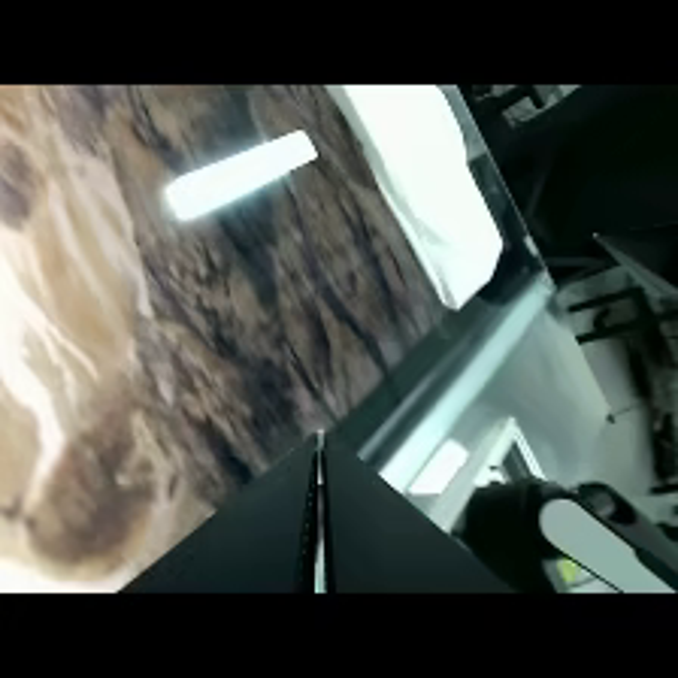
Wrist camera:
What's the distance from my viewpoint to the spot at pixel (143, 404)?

56.2 cm.

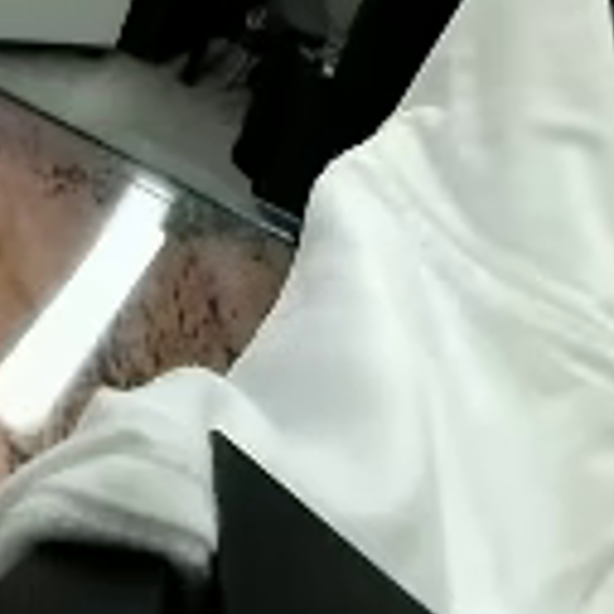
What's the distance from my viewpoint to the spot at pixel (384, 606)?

12.0 cm.

